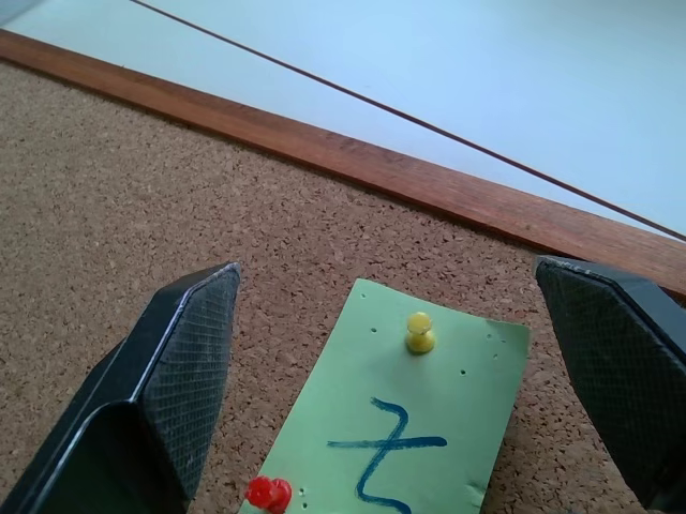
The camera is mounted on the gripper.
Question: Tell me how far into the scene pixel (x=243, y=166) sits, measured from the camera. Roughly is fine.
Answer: approx. 16 cm

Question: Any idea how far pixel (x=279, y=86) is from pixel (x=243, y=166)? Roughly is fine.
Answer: approx. 6 cm

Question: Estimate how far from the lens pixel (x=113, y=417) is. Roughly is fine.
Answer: approx. 6 cm

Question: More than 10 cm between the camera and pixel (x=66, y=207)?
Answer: yes

